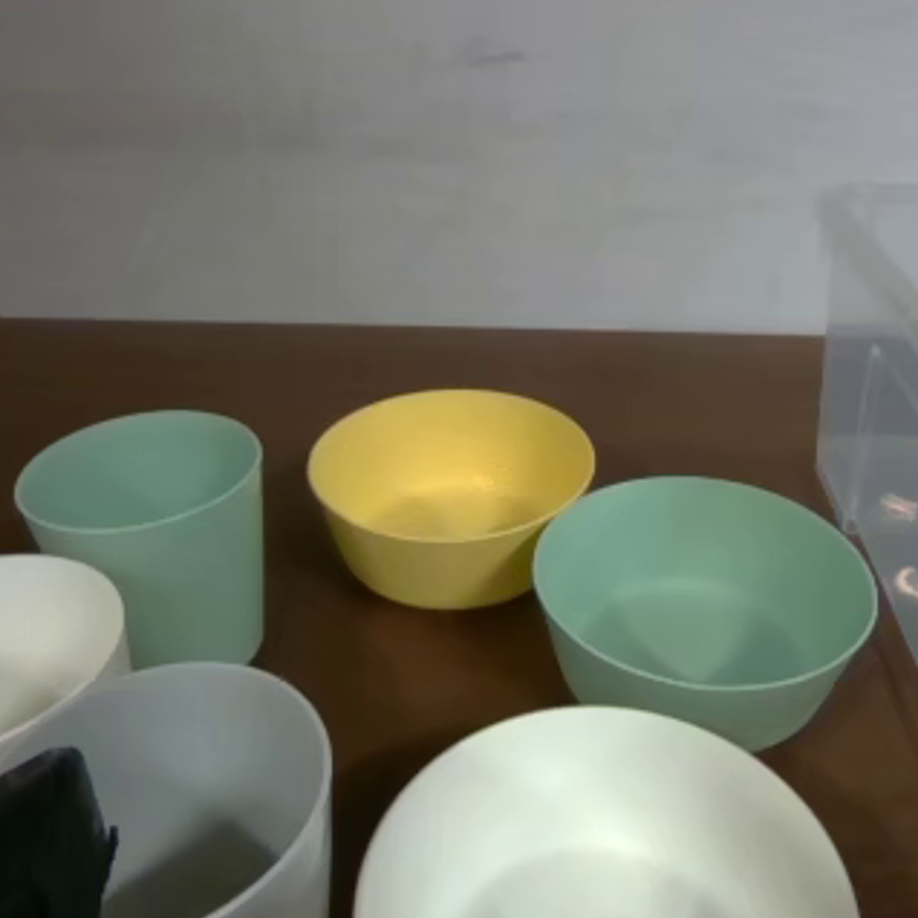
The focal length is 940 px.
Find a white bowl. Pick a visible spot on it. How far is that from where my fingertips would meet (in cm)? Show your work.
Where the fingertips would meet: pixel (551, 796), depth: about 9.5 cm
White bowl: pixel (599, 850), depth: about 27.5 cm
Ahead = object depth - fingertip depth = 27.5 - 9.5 = 18.0 cm
Right of the fingertips: about 1.2 cm
Down from the fingertips: about 7.9 cm
Total distance = sqrt(ahead^2 + right^2 + down^2) = sqrt(18.0^2 + 1.2^2 + 7.9^2) = 19.7 cm
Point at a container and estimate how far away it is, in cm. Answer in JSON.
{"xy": [708, 593], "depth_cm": 38.8}
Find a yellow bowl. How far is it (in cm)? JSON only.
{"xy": [451, 466], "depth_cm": 44.7}
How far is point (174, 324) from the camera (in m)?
0.62
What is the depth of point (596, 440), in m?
0.51
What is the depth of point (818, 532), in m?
0.36
